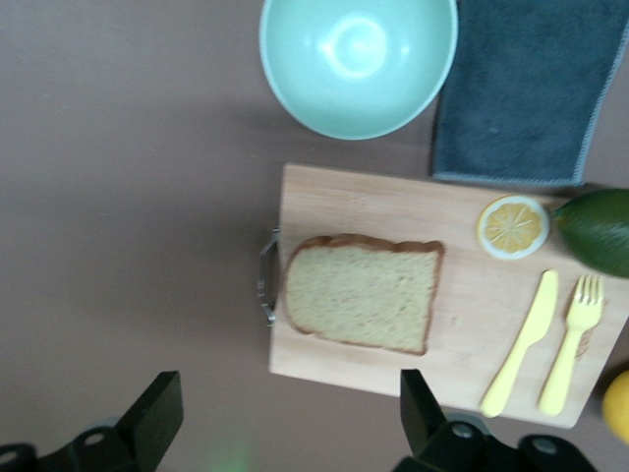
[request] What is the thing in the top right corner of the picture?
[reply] a dark blue cloth
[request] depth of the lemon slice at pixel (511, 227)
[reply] 32.8 centimeters
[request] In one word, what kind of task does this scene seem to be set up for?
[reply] cooking
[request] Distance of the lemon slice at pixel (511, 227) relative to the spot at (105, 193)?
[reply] 39.3 centimeters
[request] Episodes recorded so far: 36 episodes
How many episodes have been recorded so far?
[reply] 36 episodes
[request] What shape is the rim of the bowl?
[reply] round
